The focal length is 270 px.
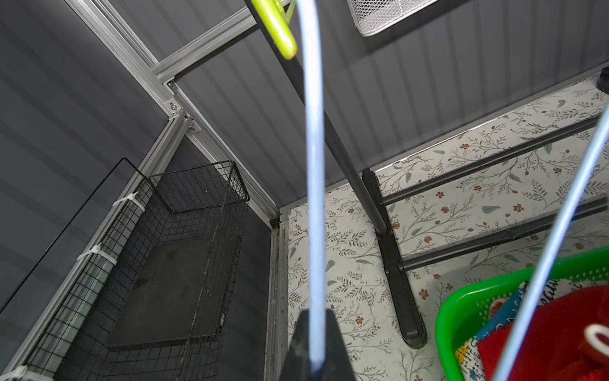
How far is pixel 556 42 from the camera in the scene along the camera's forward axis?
57.0cm

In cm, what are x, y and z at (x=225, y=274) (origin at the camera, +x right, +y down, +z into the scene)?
(-10.6, 10.4, 38.4)

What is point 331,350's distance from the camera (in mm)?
77

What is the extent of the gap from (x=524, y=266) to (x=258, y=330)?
0.535 m

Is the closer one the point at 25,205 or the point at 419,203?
the point at 25,205

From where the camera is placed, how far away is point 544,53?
0.586 metres

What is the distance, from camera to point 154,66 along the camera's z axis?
0.569 m

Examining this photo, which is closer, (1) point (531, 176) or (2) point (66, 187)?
(2) point (66, 187)

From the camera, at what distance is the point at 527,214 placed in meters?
0.485

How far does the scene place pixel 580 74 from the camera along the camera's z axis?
61.1 centimetres

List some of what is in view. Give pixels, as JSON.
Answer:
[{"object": "white hanger", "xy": [313, 179]}]

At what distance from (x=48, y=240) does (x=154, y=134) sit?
26.5 cm

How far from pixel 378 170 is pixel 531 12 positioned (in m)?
0.459

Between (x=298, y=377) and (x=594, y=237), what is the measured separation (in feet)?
1.899

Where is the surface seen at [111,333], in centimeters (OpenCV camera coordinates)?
(-23.3, 16.0, 35.3)

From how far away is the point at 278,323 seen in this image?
0.622 meters

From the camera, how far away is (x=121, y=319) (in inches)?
14.28

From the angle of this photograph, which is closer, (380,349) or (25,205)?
(25,205)
